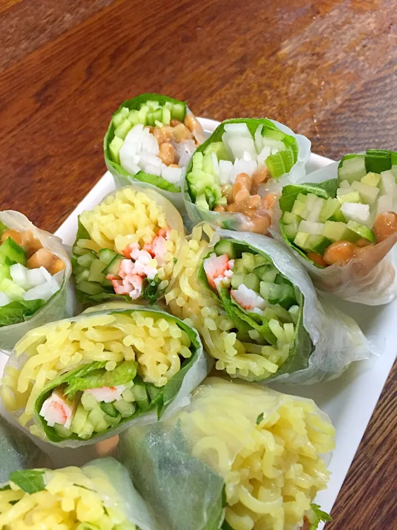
> Can the hand, opened 4 in, get around the sliced spring roll at (261,310)? (yes/no)
Yes
> Depth of the sliced spring roll at (261,310) from the viewer in inches? Tell me briefly.
Maybe 9.2 in.
